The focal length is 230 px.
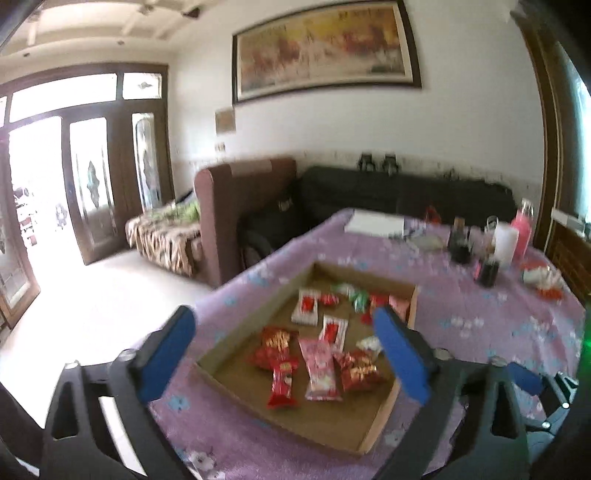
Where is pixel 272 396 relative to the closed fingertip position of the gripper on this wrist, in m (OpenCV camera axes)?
(-0.012, 0.126, 0.067)

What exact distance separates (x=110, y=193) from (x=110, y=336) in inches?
78.25

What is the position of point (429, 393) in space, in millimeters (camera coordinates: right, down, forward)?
(45, 47, 48)

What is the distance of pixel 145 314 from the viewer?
1339mm

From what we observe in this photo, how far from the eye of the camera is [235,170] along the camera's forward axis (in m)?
1.398

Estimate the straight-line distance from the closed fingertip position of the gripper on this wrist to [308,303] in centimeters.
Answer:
22.6

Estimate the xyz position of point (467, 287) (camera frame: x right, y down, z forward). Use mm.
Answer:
(386, 94, 357)

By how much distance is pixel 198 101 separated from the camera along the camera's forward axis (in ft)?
7.760

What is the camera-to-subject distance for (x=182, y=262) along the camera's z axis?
5.503 feet

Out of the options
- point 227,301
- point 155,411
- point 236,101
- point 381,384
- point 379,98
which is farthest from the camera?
point 236,101

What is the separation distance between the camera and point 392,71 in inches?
49.91

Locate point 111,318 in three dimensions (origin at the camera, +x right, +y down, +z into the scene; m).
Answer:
(-1.272, 0.562, 1.254)

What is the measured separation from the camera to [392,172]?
1.491 metres

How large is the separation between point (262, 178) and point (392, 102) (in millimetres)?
1213

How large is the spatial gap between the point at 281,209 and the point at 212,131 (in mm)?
1559

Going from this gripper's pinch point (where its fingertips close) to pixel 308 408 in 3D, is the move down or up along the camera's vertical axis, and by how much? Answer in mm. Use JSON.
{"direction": "down", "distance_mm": 142}

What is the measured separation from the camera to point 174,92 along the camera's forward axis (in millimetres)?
2504

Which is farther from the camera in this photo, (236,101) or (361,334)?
(236,101)

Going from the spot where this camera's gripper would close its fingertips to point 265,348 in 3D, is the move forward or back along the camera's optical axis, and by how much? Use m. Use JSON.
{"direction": "forward", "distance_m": 0.126}

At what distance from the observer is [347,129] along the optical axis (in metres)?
1.678

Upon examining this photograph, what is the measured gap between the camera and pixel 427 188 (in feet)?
4.385

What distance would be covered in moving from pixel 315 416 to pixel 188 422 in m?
0.132

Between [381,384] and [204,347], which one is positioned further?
[204,347]

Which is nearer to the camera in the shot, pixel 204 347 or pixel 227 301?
pixel 204 347

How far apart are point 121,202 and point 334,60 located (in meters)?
2.911

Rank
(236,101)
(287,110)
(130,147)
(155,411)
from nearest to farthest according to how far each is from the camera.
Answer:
(155,411), (287,110), (236,101), (130,147)

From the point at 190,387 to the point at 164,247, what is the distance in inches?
72.60
